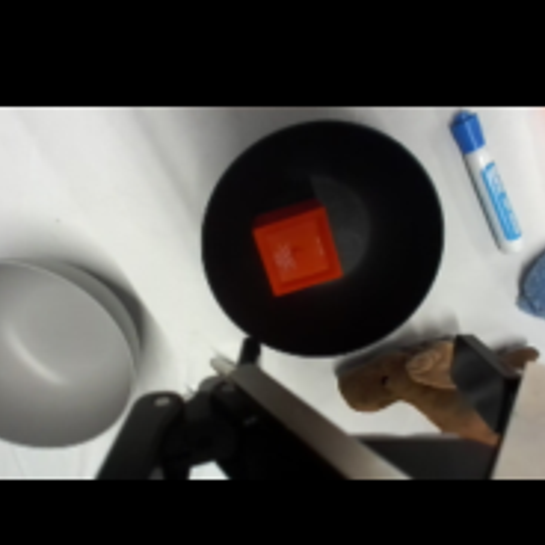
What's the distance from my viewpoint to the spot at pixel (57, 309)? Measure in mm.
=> Roughly 345mm
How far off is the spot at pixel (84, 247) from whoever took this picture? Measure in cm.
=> Roughly 32.8cm
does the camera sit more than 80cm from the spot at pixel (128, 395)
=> No
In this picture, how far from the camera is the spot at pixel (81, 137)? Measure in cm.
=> Roughly 30.2cm
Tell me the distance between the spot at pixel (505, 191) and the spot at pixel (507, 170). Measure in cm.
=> Roughly 1.6cm
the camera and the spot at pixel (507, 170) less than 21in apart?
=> Yes
